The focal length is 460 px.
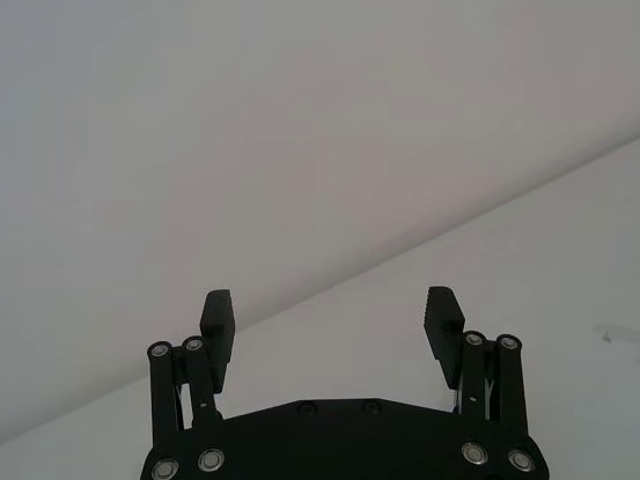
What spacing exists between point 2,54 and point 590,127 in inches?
19.14

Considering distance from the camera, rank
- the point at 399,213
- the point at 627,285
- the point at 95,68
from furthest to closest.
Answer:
the point at 399,213
the point at 627,285
the point at 95,68

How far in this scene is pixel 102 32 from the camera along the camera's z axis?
0.23m

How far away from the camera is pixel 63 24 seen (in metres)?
0.22

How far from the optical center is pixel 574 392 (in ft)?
0.77

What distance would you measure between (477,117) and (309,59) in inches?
6.61

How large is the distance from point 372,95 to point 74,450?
0.29 m

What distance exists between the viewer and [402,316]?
0.30 m

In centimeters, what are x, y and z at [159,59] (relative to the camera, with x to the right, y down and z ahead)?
(-8.7, -9.7, 24.5)

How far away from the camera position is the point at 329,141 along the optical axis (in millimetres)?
321

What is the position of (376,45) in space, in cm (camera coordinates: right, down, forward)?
(3.8, -13.1, 30.9)

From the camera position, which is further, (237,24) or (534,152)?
(534,152)

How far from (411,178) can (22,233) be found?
27.5 cm

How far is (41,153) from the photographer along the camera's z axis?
0.770 ft

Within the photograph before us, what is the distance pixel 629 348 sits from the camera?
25.6 centimetres

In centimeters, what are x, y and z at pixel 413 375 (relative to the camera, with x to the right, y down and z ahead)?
(5.3, 7.7, 25.9)

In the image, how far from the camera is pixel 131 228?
0.902 ft

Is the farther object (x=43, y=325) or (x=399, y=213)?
(x=399, y=213)

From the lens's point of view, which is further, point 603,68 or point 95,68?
point 603,68

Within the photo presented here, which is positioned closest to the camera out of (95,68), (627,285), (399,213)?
(95,68)

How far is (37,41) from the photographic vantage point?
0.21 m

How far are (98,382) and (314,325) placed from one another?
6.07 inches

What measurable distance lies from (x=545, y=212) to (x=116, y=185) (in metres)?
0.34
